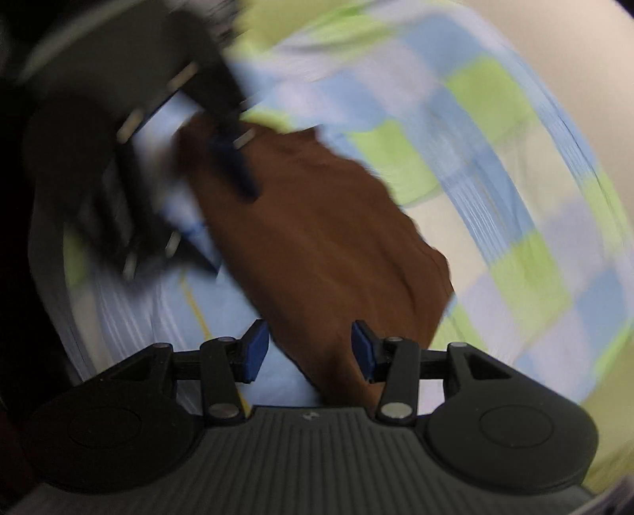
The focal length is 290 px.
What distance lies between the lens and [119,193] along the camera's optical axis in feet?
0.34

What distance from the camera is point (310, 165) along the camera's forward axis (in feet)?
0.98

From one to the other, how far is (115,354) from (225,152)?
0.462 feet

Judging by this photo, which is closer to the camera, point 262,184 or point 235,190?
point 235,190

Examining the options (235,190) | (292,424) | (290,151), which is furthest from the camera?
(290,151)

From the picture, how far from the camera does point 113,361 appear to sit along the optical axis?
0.14 meters

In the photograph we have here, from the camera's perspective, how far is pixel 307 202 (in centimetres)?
26.3

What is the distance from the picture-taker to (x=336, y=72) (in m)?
0.56

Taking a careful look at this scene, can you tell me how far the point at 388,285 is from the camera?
0.25 metres

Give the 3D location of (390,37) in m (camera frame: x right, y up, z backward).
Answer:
(0.181, 0.487, -0.515)

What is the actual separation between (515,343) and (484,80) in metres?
0.52

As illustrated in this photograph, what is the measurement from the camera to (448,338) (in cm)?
31.1

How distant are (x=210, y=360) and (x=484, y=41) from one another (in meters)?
0.74

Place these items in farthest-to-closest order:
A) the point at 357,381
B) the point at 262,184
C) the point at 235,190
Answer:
the point at 262,184 > the point at 235,190 > the point at 357,381

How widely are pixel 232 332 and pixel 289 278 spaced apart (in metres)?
0.05

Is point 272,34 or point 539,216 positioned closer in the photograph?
point 539,216

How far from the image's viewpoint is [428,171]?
0.52 meters

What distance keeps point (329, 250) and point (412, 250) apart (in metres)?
0.10

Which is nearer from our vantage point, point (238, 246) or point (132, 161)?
point (132, 161)

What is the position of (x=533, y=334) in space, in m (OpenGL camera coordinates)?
(0.422, -0.149, -0.427)

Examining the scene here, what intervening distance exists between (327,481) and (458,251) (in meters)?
0.51

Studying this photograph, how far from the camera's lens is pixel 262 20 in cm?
66.1

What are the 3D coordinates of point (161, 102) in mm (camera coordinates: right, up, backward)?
(-66, 68, -109)
